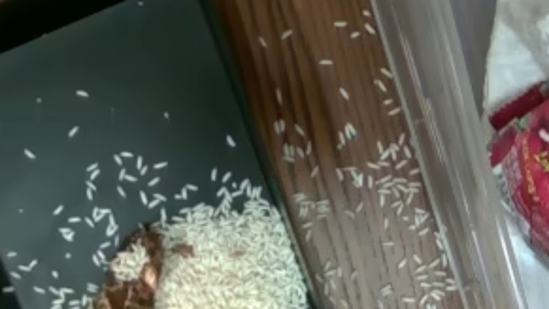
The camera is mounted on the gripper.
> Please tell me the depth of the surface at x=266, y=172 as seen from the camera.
From where the picture was taken, the surface at x=266, y=172 is about 301mm away.
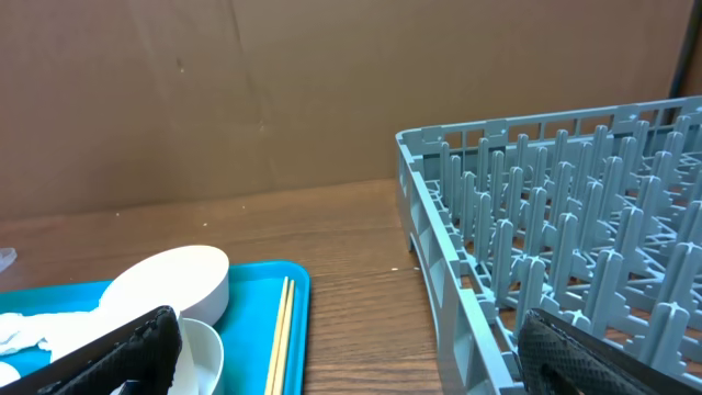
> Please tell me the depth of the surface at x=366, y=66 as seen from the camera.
From where the picture was taken, the surface at x=366, y=66 is about 553mm away.
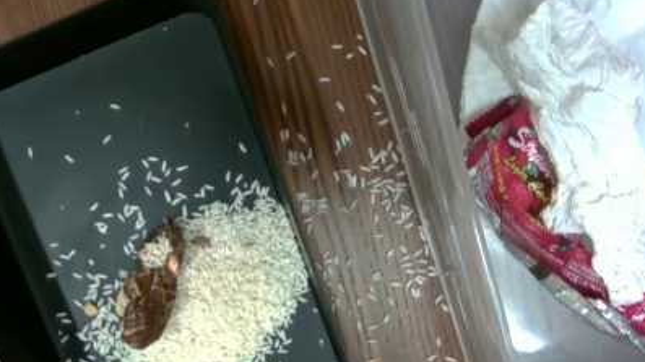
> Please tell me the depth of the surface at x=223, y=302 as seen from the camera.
From where the picture was taken, the surface at x=223, y=302 is about 303mm away.
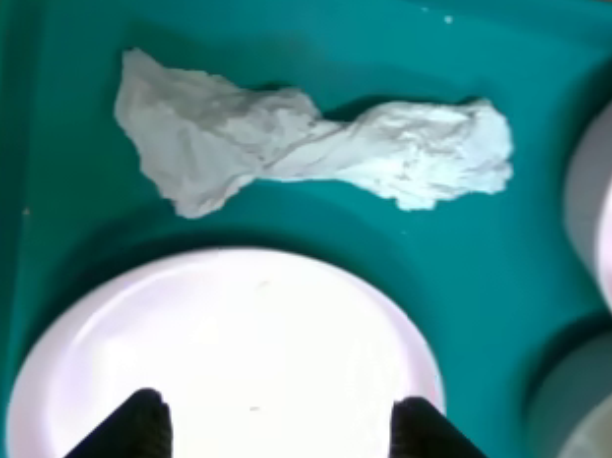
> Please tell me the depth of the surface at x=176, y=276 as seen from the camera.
From where the picture was taken, the surface at x=176, y=276 is about 256mm away.
